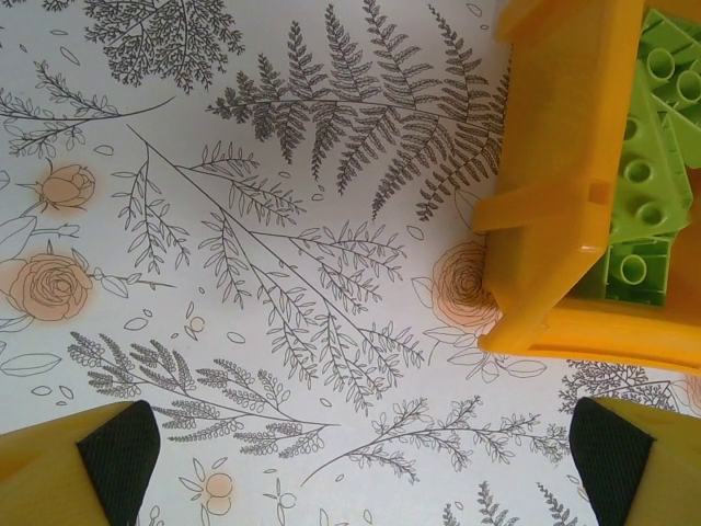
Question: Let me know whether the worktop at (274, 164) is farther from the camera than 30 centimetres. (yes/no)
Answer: no

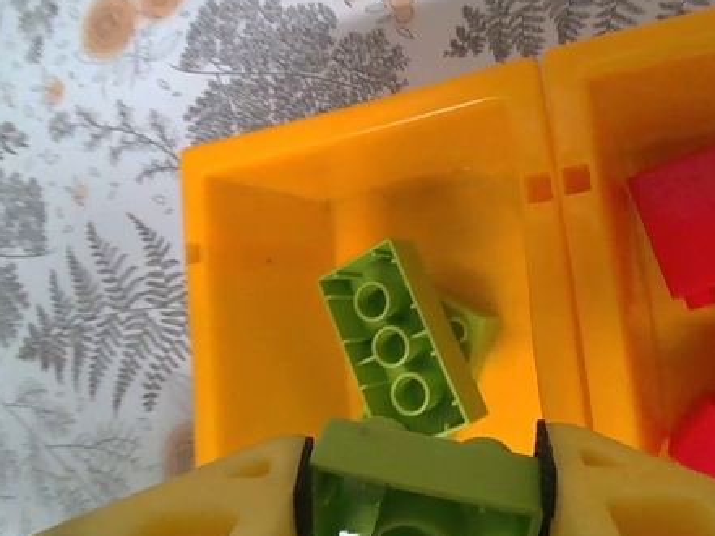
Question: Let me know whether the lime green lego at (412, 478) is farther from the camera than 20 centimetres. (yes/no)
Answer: no

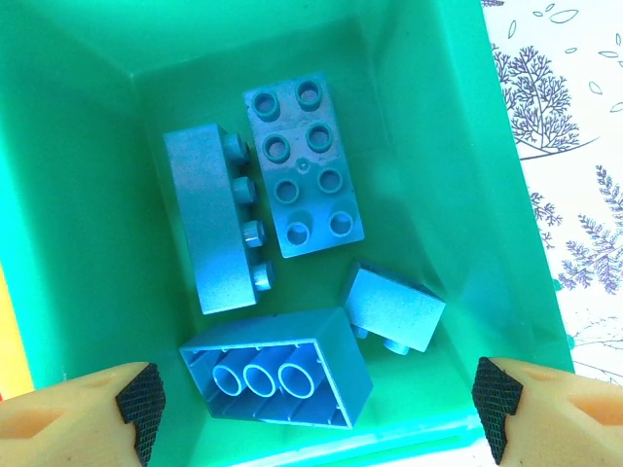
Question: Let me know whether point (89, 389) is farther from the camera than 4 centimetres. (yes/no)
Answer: yes

